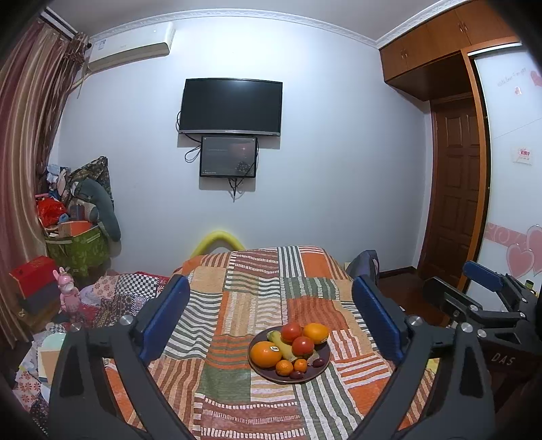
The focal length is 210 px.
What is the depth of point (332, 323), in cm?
52.0
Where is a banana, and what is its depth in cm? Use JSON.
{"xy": [281, 345], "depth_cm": 41.3}
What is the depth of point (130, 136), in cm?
124.7
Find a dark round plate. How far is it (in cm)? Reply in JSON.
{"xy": [322, 367], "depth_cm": 35.8}
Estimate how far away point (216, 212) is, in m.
1.507
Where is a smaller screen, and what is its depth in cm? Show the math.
Pixel: (228, 156)
Edge pixels: (199, 156), (257, 158)
Span in the image = sqrt((257 - 199)**2 + (158 - 156)**2) = 58 px
Actual span ~ 40.2 cm
Depth = focal length * actual span / span in the image = 210 * 40.2 / 58 = 145.6 cm
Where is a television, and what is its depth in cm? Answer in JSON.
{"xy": [231, 106], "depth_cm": 129.7}
